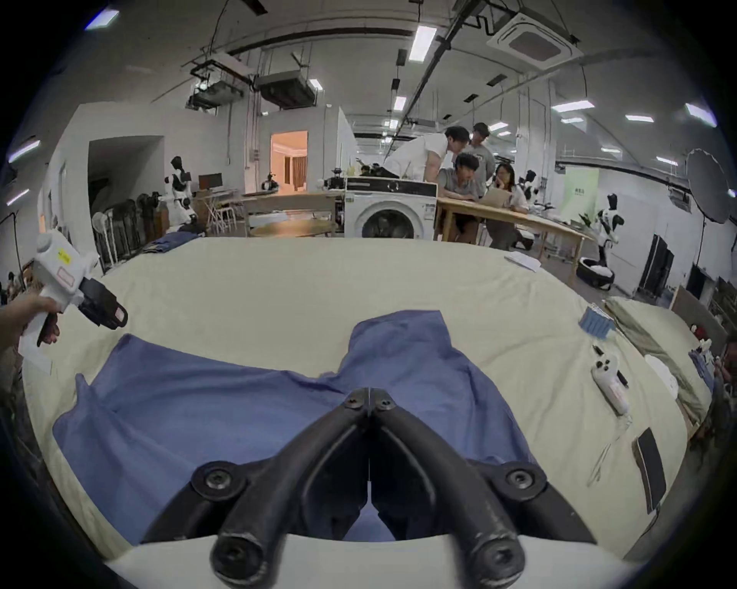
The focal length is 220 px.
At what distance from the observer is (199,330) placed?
1.018 ft

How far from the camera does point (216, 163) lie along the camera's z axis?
13.187ft

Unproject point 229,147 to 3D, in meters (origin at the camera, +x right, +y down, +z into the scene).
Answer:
(-3.691, -3.898, 4.143)

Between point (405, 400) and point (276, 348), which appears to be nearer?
point (405, 400)

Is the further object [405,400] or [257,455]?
[405,400]

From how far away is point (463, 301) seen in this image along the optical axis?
0.451 m

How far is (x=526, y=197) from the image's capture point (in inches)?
118.21

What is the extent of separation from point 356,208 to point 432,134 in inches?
44.08

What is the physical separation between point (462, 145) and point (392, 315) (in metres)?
1.969

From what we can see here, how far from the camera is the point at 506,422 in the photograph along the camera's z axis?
19.5cm

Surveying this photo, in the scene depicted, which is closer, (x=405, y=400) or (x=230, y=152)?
(x=405, y=400)

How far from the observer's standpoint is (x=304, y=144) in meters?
4.995

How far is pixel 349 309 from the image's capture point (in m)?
0.405

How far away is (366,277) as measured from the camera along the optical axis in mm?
539

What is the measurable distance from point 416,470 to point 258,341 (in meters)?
0.312

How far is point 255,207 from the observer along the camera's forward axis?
1.382m

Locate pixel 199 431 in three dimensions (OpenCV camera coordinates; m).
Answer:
(-0.190, 0.155, 0.163)

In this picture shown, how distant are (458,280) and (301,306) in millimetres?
404

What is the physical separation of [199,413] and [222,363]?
8.6 cm

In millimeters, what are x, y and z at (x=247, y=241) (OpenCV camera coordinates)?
(-529, -233, 842)

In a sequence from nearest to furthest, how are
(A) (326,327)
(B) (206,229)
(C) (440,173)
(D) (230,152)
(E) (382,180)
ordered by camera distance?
(A) (326,327), (E) (382,180), (C) (440,173), (B) (206,229), (D) (230,152)

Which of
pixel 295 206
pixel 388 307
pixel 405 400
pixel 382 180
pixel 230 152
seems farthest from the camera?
pixel 230 152

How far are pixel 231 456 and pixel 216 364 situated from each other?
143 mm
